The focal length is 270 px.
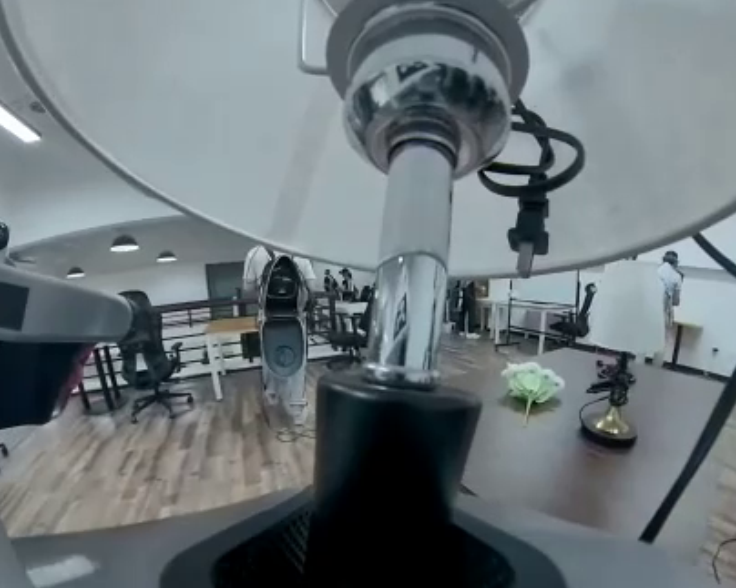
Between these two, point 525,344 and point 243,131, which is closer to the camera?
point 243,131

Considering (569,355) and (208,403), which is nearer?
(569,355)

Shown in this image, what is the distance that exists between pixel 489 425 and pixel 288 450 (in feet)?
4.931

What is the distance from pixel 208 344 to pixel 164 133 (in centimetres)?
278.7

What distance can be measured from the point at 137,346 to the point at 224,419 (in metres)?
1.010

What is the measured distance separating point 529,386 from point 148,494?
6.456 feet

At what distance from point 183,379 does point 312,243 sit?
3799 millimetres

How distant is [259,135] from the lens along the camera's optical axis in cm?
14.1

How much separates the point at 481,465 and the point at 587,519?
7.90 inches

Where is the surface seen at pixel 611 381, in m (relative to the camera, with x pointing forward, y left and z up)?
(0.447, -0.518, -0.159)

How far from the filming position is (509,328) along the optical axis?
14.041ft

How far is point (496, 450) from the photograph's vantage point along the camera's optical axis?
17.59 inches

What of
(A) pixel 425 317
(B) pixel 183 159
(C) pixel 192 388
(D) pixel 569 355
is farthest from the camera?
(C) pixel 192 388

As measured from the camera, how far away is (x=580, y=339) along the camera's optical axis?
3.498 meters

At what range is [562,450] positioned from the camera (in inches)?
16.34

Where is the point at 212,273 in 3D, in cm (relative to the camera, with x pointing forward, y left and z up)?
(439.5, 261.0, 41.8)

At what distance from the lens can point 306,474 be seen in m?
1.339

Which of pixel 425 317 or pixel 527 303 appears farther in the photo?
pixel 527 303

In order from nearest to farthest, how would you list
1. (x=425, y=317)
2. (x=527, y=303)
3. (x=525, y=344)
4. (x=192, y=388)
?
(x=425, y=317) → (x=192, y=388) → (x=527, y=303) → (x=525, y=344)

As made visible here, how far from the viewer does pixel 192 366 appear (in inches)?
121.27

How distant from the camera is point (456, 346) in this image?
4.291 metres

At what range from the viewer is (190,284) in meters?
4.503

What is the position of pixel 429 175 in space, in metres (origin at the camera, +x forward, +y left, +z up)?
(0.071, -0.015, 0.031)
